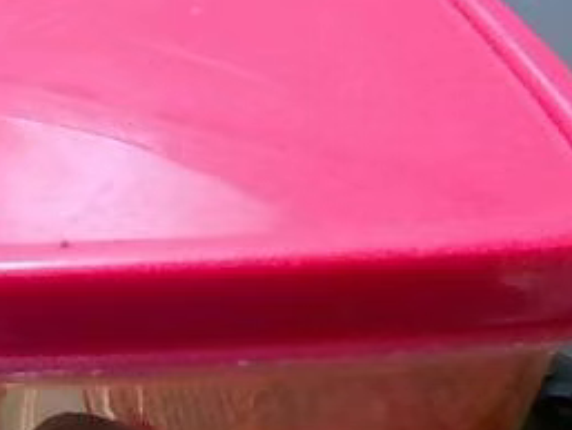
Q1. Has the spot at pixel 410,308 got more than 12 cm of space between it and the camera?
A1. Nope.

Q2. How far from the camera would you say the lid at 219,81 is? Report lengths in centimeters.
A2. About 8.4 cm.

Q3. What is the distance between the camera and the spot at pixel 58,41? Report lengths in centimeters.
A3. About 8.8 cm.

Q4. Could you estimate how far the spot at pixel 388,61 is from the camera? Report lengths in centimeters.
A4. About 8.8 cm.

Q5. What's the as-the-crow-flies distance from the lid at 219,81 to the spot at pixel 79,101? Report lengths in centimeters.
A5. About 1.3 cm.

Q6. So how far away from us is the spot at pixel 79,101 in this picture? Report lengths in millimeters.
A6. About 78 mm.

